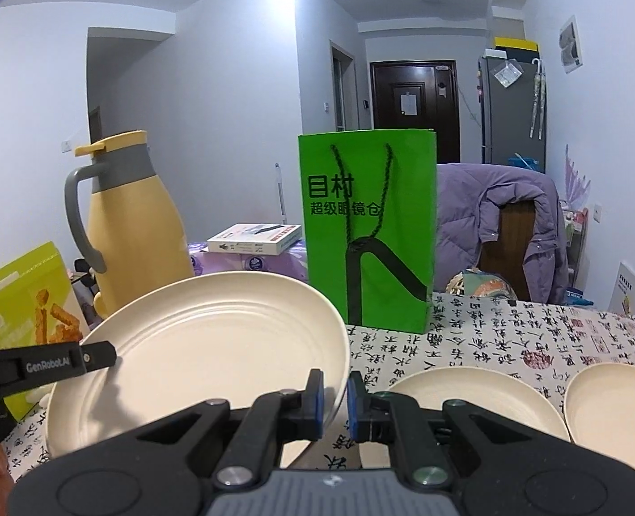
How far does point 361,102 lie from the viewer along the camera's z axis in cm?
421.7

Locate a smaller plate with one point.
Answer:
(624, 420)

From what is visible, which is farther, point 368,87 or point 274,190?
point 368,87

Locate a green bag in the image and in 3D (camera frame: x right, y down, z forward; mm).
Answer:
(368, 232), at (68, -35, 441)

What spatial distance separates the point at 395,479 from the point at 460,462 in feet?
0.083

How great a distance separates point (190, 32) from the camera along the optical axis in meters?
2.657

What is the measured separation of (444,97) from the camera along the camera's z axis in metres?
4.072

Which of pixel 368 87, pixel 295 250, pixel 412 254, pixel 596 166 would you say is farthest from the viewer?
pixel 368 87

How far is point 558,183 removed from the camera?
2009mm

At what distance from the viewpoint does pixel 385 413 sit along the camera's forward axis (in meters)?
0.094

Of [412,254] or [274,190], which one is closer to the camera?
[412,254]

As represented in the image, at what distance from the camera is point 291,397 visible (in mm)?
98

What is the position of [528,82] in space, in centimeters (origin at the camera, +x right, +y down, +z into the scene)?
(177.6, -160.2, 216.3)

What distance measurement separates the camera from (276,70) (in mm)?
2525

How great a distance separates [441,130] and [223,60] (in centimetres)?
306.9

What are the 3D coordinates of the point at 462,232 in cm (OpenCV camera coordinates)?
(47.1, -9.3, 102.0)

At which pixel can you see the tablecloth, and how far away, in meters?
(512, 335), 0.421 meters

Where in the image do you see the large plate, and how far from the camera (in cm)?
(208, 347), 20.9 cm

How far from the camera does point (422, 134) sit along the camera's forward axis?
1.232 feet

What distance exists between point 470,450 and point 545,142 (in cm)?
315.0

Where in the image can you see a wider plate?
(476, 401)

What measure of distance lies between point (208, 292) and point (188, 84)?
3421mm
